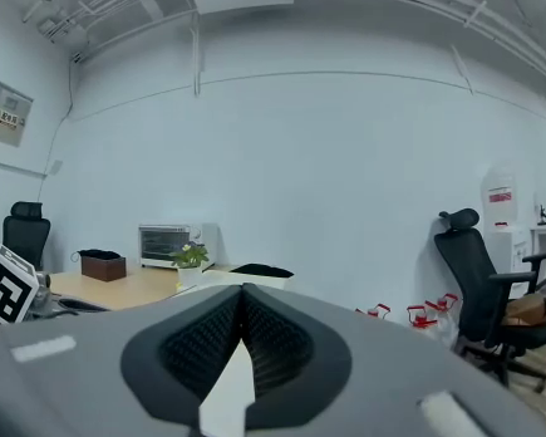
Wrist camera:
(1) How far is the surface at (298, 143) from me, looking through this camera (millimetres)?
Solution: 1185 mm
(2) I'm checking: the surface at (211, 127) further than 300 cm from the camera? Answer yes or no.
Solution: no
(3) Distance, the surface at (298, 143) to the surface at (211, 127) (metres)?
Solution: 0.62 m
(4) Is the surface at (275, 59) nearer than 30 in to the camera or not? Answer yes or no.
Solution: no
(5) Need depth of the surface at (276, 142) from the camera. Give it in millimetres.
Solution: 1188 mm
